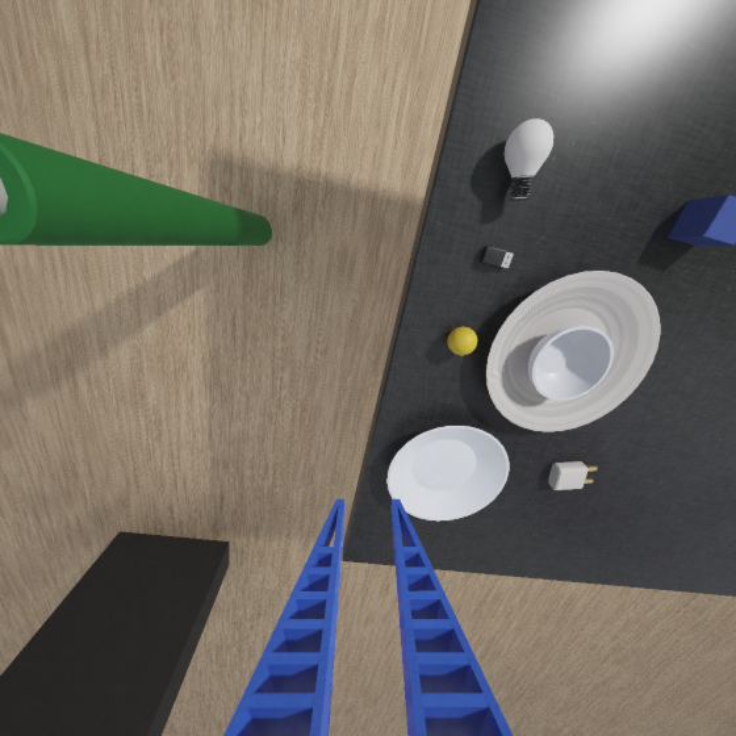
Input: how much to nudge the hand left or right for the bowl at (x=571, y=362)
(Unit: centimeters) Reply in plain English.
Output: The TCP must translate sideways to align with the bowl at (x=571, y=362), by 23.3cm right.
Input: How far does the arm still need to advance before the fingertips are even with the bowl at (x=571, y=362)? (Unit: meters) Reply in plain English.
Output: Projected onto the approach axis, the distance from the fingertips to the bowl at (x=571, y=362) comes to 0.209m.
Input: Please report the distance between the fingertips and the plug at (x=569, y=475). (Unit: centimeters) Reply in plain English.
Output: Right now, the plug at (x=569, y=475) is 37.7cm from the gripper tips.
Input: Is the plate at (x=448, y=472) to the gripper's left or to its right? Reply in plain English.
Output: To grasp the plate at (x=448, y=472), the jaws have to slide right.
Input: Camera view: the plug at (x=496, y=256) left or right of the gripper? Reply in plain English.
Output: Measured against the claw, the plug at (x=496, y=256) lies right.
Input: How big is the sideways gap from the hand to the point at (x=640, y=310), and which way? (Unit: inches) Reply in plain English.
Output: I need to move sideways to line up with the point at (x=640, y=310), and the move is 11.2in right.
